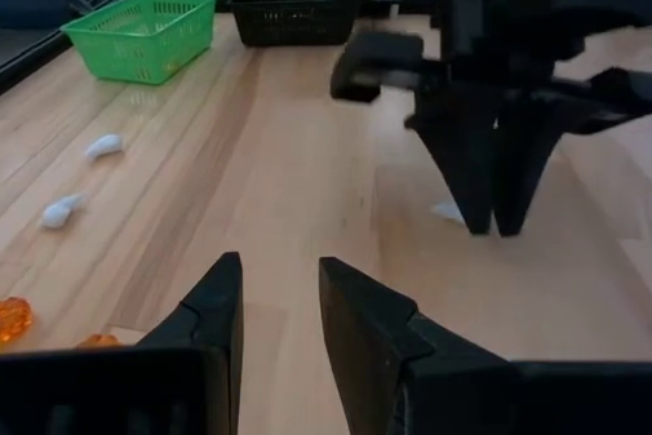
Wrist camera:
Suppose another picture is butted against this photo's left edge. Is the orange trinket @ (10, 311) nearer that shared border than the opposite edge?
Yes.
To retreat from the orange trinket, should a gripper at the image's centre head right or left in the picture?
Right.
